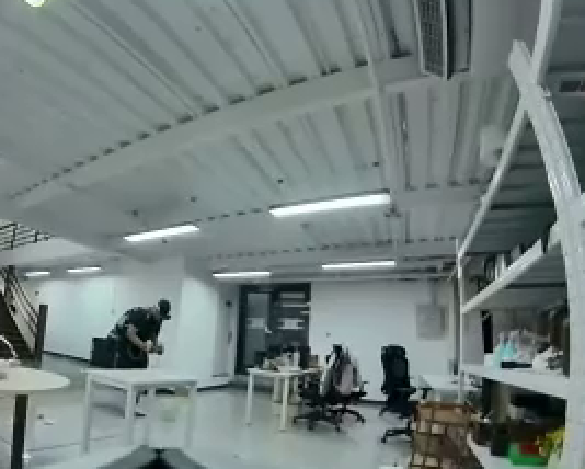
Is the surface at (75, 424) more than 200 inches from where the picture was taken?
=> no
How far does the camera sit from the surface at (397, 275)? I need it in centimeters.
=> ~623.8 centimeters
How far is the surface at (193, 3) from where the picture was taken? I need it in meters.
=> ~1.732 meters
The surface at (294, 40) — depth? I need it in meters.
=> ~2.099 meters
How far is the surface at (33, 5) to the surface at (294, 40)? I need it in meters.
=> ~1.511 meters
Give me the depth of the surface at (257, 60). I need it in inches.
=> ~87.3 inches
